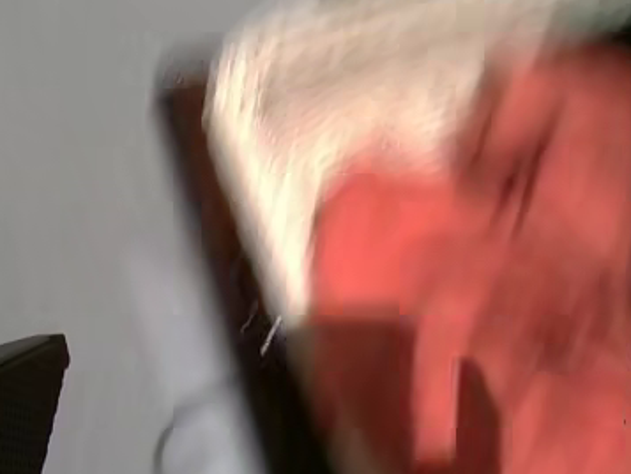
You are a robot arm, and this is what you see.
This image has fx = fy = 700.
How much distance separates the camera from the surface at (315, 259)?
Looks like 28.9 centimetres.
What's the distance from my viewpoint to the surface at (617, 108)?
31.1 centimetres or so.
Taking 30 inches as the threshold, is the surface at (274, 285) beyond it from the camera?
no
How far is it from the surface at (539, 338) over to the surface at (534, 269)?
It's about 2.8 centimetres.
